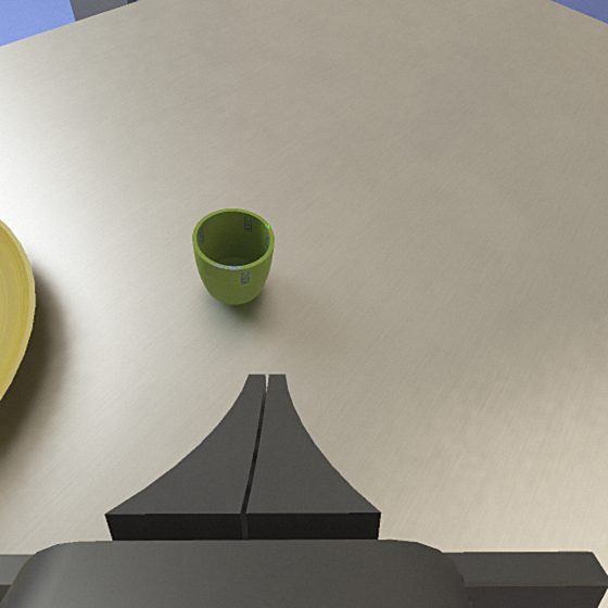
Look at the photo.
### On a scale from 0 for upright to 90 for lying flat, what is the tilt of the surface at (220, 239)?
6°

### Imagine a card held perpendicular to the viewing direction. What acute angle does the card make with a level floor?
34°

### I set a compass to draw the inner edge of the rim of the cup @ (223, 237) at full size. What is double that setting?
46 mm

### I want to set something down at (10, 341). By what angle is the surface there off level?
24°

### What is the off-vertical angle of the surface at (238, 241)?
7°

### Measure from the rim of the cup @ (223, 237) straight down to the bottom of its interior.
42 mm

